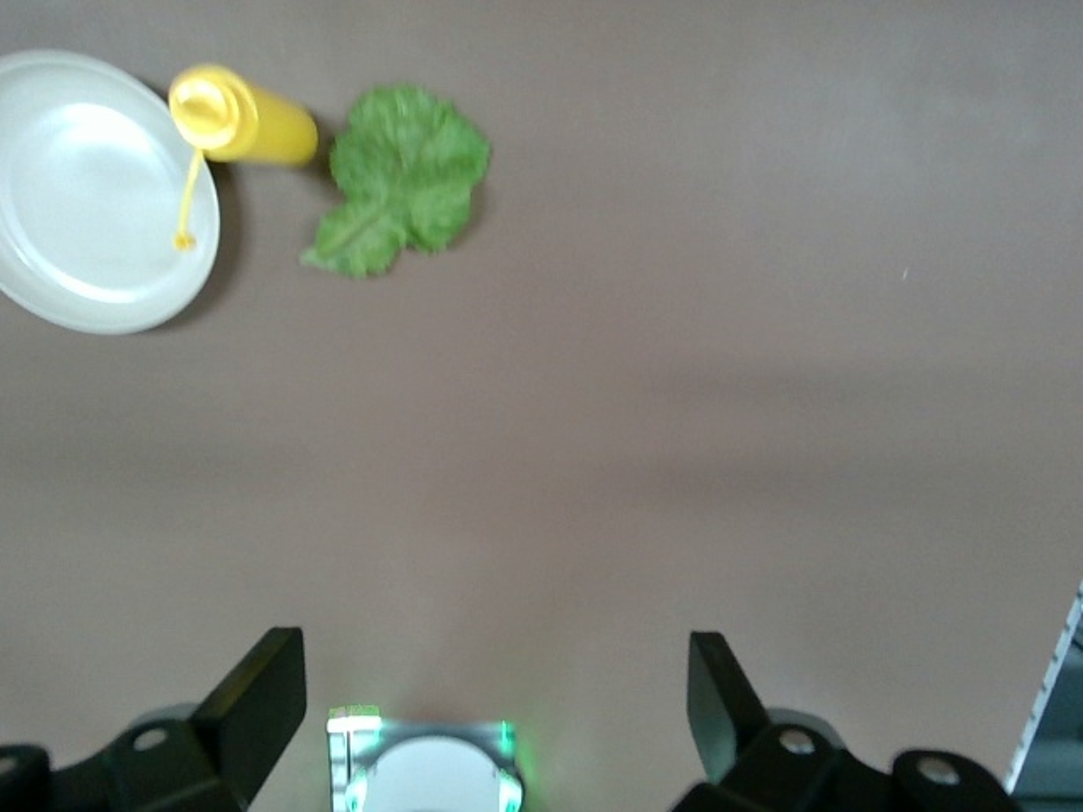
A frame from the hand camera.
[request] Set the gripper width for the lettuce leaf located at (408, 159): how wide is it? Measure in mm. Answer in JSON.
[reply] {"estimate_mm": 108}
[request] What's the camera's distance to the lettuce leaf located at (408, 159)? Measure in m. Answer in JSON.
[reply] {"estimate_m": 0.500}
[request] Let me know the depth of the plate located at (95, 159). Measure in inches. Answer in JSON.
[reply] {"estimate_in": 19.7}
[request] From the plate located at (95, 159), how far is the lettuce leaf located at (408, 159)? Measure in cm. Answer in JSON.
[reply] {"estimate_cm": 24.2}
